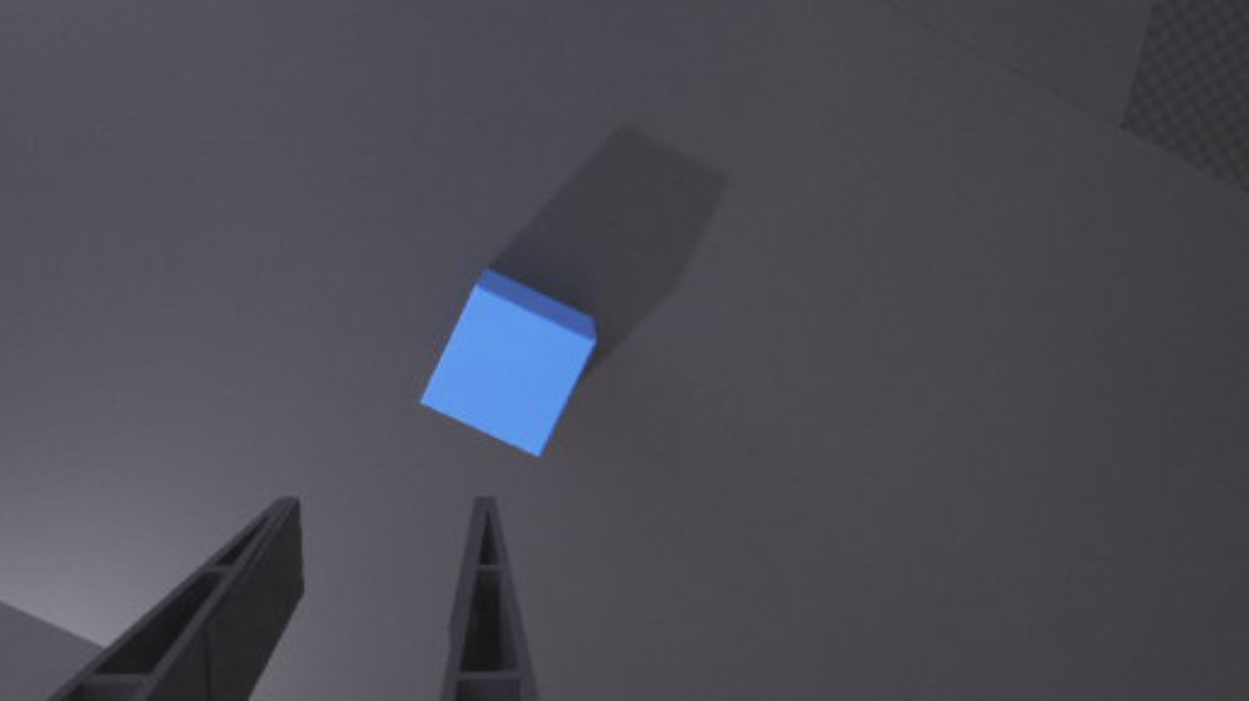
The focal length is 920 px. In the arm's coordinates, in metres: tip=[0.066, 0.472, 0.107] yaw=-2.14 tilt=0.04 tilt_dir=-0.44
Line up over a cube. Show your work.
Cube: at (512, 363)
Where the gripper would land: (460, 376)
Error right in the image: about 0.015 m
Error up in the image: about 0.004 m
Image right, in the arm's axes = (cos(yaw), sin(yaw)) = (cos(-2.14), sin(-2.14)) = (-0.539, -0.842)
Image up, in the arm's axes = (-sin(yaw), cos(yaw)) = (0.842, -0.539)
Move = error right * image right + error up * image up = 0.015 * (-0.539, -0.842) + 0.004 * (0.842, -0.539) = (-0.005, -0.015) m
Goal = tip + move = (0.066, 0.472) + (-0.005, -0.015) = (0.061, 0.457) m
Distance to move = sqrt((-0.005)^2 + (-0.015)^2) = 0.016 m
Already lined up (within 0.02 m)? 0.016 < 0.02, so yes
